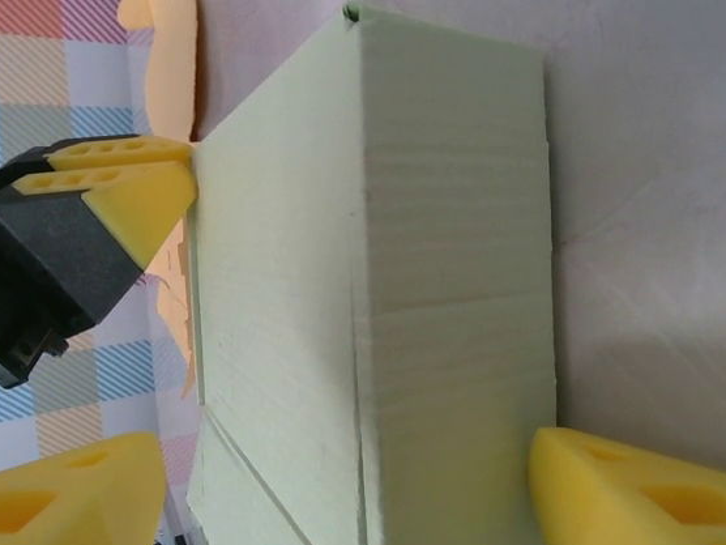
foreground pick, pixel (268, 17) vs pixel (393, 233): pixel (393, 233)
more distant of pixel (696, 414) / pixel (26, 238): pixel (26, 238)
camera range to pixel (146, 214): 7.2 inches
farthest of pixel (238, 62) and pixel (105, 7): pixel (105, 7)
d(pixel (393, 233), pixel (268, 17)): 7.1 inches
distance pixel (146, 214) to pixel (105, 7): 26.3 inches
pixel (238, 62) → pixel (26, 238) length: 5.5 inches
